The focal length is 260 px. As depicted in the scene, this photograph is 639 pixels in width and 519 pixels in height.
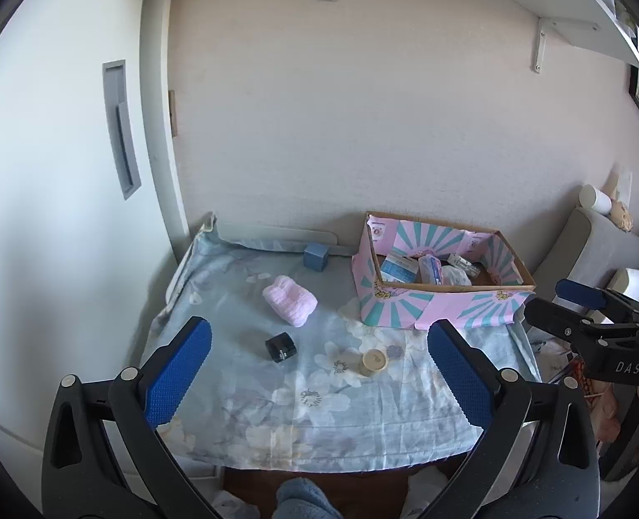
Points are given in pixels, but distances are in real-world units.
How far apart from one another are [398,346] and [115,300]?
1.532 ft

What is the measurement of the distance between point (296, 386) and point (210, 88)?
46.4 centimetres

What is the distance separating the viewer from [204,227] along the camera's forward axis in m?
0.48

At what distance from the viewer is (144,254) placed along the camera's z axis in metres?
0.38

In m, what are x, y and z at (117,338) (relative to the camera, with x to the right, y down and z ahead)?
(-0.323, 0.125, 0.301)

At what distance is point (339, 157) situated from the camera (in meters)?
0.41

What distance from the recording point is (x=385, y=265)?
471mm

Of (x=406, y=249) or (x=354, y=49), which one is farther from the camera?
(x=406, y=249)

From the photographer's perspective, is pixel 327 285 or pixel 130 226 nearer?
pixel 130 226

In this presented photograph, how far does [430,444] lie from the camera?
26.9 centimetres

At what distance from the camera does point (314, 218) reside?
485 millimetres

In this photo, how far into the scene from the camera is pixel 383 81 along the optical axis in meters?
0.33

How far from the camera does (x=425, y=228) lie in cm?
47.6

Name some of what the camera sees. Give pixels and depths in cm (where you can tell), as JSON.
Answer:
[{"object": "blue slipper", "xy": [304, 505]}, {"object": "folded pink cloth", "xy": [290, 300], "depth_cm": 38.6}, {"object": "grey sofa", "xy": [592, 250]}, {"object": "white sliding door", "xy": [70, 199]}, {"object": "blue cube", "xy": [316, 256], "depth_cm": 47.9}, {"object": "table", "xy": [278, 422], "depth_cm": 28.4}]

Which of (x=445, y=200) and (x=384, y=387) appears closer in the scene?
(x=384, y=387)

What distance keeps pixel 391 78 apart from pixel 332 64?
9.5 centimetres

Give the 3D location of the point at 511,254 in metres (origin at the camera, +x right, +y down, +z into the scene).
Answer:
(0.400, -0.012, 0.427)

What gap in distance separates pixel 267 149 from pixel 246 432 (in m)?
0.42
